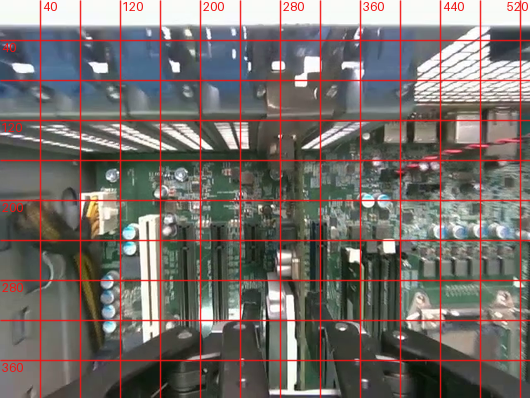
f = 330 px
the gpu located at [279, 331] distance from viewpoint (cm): 11.9
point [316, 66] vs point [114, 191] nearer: point [316, 66]
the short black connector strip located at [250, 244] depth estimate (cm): 20.1
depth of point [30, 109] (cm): 9.0
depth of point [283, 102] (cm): 9.4
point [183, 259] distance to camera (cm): 20.1
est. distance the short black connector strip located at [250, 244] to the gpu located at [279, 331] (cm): 8.5
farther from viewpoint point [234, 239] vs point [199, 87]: point [234, 239]
